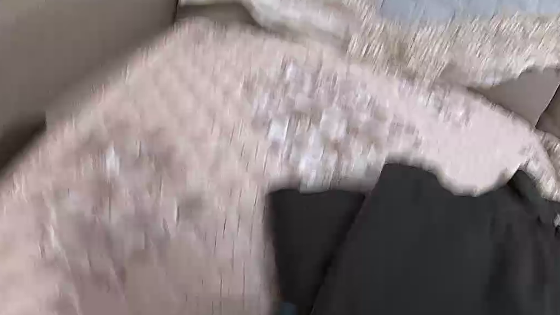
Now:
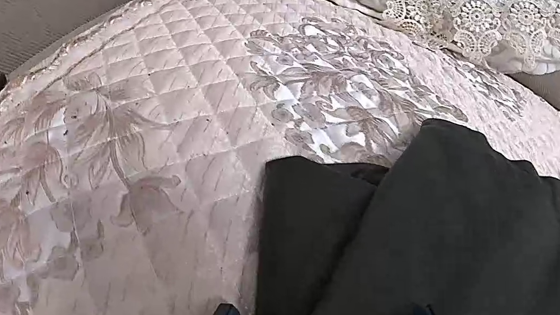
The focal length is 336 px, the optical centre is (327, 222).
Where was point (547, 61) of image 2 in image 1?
[492, 74]
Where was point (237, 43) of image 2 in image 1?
[236, 86]
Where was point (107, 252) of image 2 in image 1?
[174, 244]
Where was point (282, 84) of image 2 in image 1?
[274, 120]
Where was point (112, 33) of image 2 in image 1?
[131, 80]
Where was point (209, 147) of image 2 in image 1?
[231, 172]
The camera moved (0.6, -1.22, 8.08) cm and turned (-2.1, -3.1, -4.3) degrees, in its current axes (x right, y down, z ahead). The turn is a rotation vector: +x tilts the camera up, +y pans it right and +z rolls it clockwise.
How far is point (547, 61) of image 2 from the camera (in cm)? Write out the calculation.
In image 1: (492, 74)
Lens distortion: too large to triangulate
Estimated depth ≈ 34.9 cm
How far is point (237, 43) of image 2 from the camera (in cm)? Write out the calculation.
In image 1: (236, 86)
Lens distortion: too large to triangulate
Estimated depth ≈ 23.4 cm
